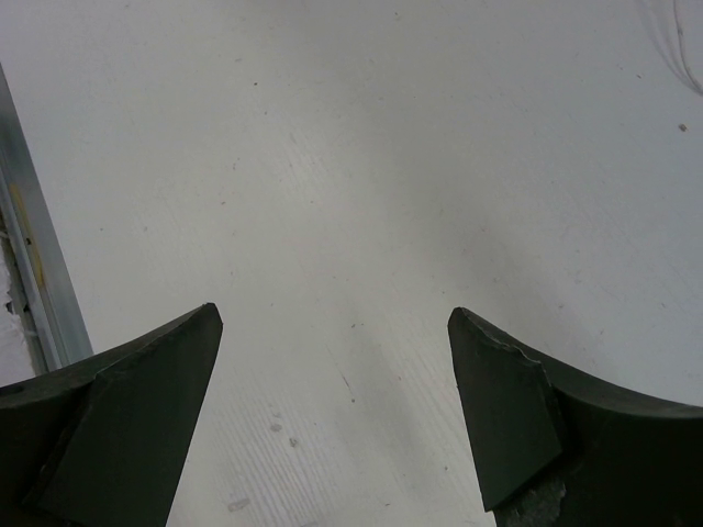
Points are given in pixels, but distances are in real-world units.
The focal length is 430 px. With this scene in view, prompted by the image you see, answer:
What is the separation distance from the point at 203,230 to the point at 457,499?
264 mm

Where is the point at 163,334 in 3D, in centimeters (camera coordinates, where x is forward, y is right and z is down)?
(11.3, -5.0, 1.7)

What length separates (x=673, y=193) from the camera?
12.49 inches

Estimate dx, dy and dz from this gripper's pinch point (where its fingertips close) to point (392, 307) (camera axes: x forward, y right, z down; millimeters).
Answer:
(159, 35, 11)

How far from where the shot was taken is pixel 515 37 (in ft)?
1.220

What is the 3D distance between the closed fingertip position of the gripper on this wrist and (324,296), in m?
0.166

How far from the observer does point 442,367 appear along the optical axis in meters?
0.293

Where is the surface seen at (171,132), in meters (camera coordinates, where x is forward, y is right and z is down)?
(0.372, -0.157, -0.120)

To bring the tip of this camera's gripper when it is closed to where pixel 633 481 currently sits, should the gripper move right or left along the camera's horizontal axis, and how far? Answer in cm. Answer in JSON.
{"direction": "right", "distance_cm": 4.4}

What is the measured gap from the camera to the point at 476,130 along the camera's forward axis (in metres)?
0.347

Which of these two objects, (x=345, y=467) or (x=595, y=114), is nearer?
(x=345, y=467)

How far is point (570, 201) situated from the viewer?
322 millimetres

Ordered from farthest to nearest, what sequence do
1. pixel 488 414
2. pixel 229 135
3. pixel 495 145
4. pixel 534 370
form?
pixel 229 135, pixel 495 145, pixel 488 414, pixel 534 370

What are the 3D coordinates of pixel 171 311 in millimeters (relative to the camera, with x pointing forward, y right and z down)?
(322, -135, 31)

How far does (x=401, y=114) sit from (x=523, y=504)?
0.323 m

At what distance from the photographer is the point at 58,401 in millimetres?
69

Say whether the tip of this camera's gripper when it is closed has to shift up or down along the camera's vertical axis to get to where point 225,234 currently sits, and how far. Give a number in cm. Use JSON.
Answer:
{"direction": "up", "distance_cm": 4.5}

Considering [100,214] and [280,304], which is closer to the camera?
[280,304]

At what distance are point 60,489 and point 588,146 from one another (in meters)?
0.377

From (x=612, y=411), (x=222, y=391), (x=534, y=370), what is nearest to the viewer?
(x=612, y=411)

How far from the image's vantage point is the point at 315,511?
0.272 metres

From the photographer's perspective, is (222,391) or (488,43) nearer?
(222,391)

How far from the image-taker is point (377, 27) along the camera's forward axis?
388 millimetres

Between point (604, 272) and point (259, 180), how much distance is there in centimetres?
26.9

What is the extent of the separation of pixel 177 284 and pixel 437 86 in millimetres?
268

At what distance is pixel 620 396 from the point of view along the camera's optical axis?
0.075 m

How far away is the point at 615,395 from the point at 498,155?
295 millimetres
